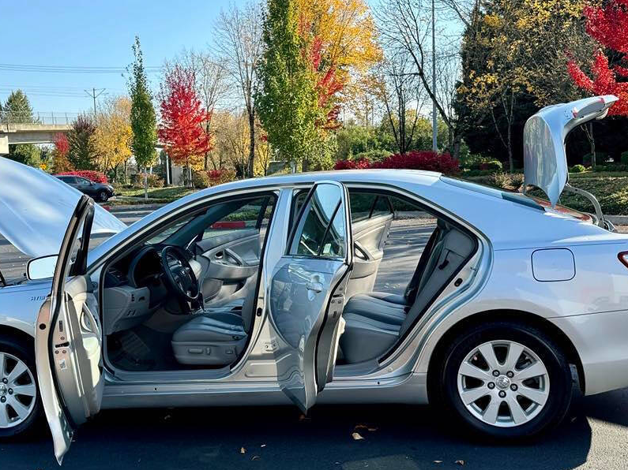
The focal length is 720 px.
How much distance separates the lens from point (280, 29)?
22605mm

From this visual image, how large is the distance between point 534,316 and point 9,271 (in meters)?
11.2

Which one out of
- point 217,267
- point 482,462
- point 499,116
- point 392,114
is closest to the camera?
point 482,462

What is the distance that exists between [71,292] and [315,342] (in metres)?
1.33

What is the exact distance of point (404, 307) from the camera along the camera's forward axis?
508cm

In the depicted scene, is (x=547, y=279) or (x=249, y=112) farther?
(x=249, y=112)

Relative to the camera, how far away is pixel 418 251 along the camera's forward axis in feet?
42.3

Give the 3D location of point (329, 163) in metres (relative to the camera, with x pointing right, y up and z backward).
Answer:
(0.81, 3.73, -37.40)

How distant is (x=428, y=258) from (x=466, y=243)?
0.65 meters

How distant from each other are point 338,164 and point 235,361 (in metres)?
26.7

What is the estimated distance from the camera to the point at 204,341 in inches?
177

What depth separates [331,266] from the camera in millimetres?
3812

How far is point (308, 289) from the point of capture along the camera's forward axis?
377cm

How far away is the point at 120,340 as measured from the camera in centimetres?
467

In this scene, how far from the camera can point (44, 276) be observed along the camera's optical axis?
4.69 meters

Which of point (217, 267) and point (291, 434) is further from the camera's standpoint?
point (217, 267)

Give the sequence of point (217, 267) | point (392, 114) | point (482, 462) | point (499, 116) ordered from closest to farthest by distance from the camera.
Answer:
point (482, 462), point (217, 267), point (499, 116), point (392, 114)

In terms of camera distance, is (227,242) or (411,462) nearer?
(411,462)

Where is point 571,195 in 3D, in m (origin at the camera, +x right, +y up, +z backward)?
(7.09, 1.10, -20.10)

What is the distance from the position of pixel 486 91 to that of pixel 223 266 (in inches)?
934

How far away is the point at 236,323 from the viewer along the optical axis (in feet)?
15.4

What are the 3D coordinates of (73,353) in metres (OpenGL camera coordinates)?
(-1.23, -0.61, -3.60)

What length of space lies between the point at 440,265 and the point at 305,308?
1.27 meters
